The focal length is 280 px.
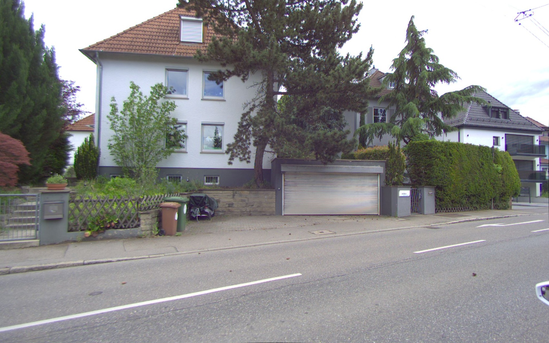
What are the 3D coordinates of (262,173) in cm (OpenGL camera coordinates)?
(-73, 0, -1507)

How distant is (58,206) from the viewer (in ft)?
22.6

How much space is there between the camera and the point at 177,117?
14.6 metres

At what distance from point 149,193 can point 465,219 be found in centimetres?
1289

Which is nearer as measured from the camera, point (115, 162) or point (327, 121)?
point (115, 162)

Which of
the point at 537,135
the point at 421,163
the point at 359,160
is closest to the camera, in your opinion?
the point at 359,160

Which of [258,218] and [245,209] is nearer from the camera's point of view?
[258,218]

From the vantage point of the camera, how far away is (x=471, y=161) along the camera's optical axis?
1568 cm

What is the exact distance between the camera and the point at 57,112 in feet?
36.8

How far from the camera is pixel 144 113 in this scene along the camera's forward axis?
1353 centimetres

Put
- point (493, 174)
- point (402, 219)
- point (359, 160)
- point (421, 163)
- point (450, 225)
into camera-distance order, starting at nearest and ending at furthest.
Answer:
1. point (450, 225)
2. point (402, 219)
3. point (359, 160)
4. point (421, 163)
5. point (493, 174)

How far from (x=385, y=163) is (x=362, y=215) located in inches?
147

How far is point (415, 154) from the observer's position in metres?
15.1

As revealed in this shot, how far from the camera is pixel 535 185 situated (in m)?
31.3

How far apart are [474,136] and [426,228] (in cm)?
2538

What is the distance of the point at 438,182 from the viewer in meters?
14.8

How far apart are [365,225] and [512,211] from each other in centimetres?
1034

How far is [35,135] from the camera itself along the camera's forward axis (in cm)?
1057

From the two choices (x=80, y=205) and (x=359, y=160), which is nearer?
(x=80, y=205)

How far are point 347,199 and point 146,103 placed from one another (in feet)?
36.1

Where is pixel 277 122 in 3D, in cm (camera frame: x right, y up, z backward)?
(3, 186, -1067)

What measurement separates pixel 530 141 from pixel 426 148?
2675cm

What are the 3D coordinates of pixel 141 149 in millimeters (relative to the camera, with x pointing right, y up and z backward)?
(-6741, 1150, -14015)
